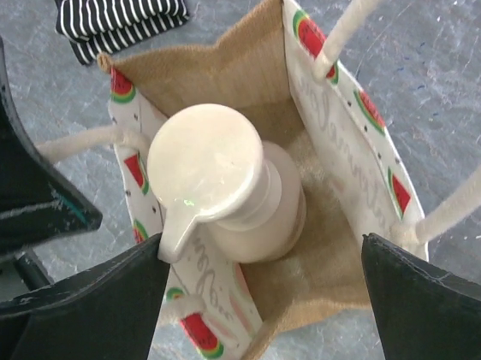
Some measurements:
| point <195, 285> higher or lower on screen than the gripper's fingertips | Lower |
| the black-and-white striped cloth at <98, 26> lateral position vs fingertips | Left 0.17 meters |
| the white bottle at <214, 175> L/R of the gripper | Left |
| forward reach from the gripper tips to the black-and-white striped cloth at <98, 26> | 0.28 meters |
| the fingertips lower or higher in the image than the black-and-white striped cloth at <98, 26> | Lower |
